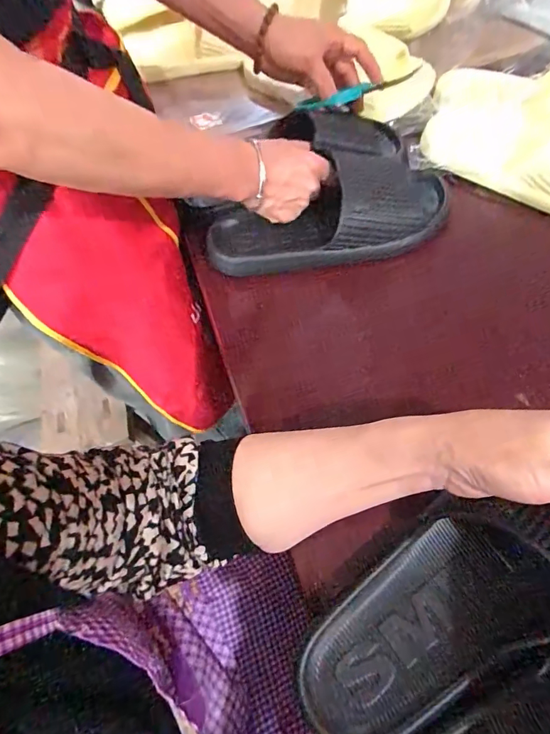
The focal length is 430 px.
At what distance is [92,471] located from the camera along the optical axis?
0.902 ft

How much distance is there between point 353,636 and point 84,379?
95.0cm

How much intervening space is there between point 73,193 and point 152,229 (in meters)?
0.09

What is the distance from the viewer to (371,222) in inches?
17.12

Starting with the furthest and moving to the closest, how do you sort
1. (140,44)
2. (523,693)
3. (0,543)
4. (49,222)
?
(140,44) → (49,222) → (523,693) → (0,543)

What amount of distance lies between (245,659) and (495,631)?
12.71 inches

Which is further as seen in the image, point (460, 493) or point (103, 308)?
point (103, 308)

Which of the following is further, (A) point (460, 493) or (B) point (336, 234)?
(B) point (336, 234)

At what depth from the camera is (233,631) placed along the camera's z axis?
48.5cm

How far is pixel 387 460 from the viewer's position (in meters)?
0.26

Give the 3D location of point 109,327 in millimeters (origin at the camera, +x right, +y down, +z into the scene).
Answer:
(-175, -39, 478)

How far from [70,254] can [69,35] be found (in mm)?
168

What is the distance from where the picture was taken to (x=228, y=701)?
42.5 cm

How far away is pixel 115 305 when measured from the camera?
0.47 m

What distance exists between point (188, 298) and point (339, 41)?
319 millimetres

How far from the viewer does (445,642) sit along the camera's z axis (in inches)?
10.25

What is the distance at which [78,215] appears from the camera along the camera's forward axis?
39.5 centimetres

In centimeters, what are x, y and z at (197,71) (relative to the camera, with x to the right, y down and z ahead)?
(-11.4, -44.6, 69.6)

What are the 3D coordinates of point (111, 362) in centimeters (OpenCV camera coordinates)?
(-18.5, -0.2, 50.7)

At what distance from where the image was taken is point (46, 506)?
231 mm

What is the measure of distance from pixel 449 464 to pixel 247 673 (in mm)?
391

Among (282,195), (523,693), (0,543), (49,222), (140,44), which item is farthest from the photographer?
(140,44)

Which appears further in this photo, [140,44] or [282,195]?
[140,44]
